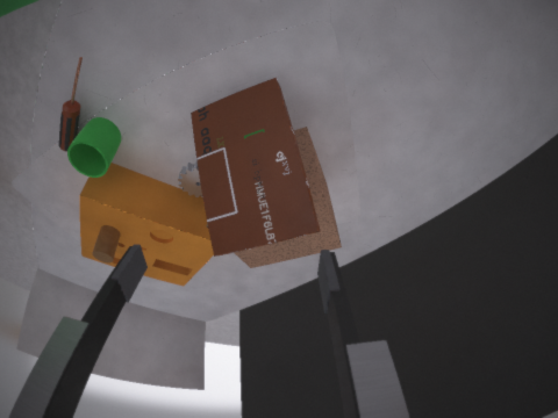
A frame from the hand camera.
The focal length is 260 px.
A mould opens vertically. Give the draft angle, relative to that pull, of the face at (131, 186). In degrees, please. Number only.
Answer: 0
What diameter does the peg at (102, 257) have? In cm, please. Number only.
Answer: 2.7
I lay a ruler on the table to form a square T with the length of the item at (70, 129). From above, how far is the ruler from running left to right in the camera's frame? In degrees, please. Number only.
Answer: 40
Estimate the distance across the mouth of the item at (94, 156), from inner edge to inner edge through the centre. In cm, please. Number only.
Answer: 4.3
